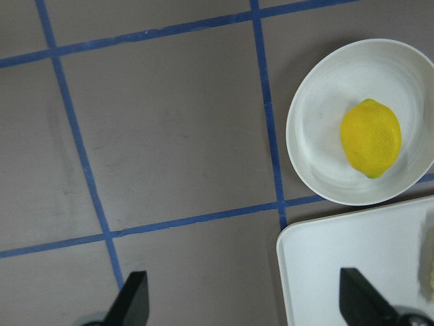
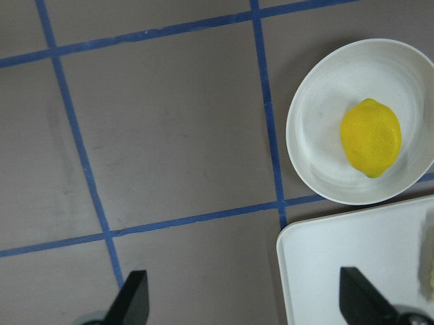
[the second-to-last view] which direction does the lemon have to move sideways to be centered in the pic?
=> left
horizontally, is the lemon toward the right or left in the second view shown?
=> right
